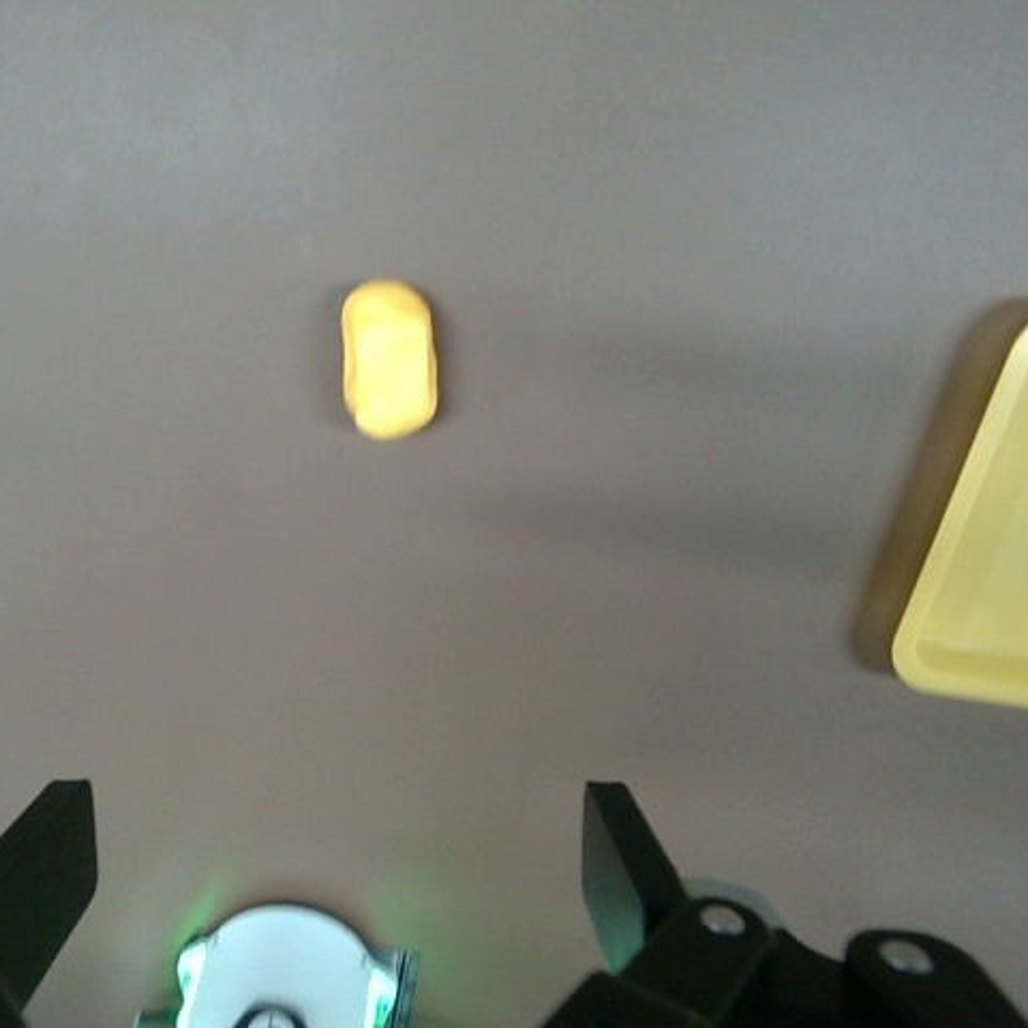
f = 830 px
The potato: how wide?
56 millimeters wide.
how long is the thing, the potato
Approximately 95 millimeters.
